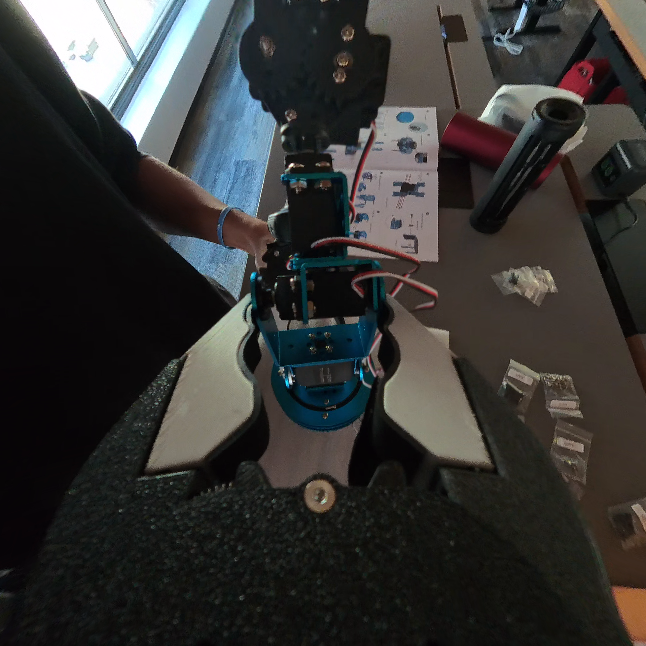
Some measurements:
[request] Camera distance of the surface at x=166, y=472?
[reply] Looks like 6.0 cm.
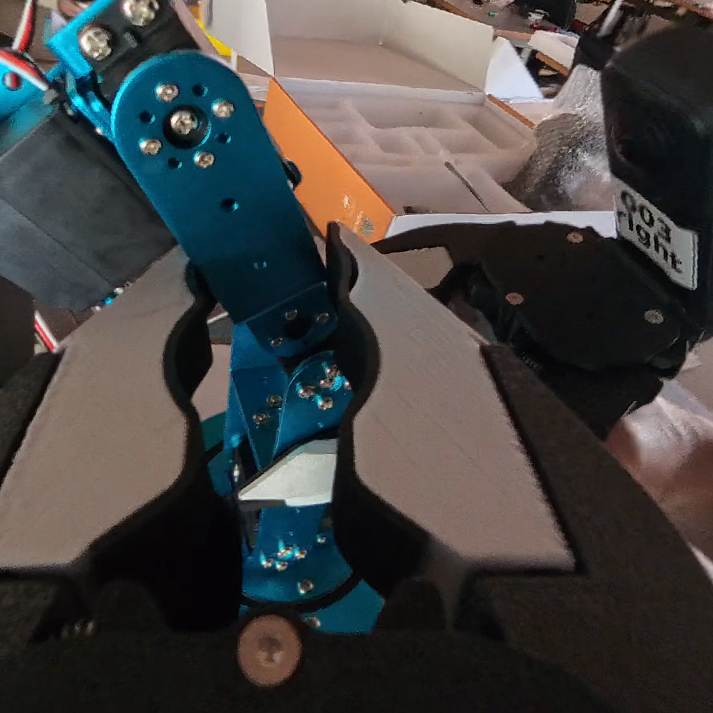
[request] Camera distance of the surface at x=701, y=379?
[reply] Looks like 59.0 cm.
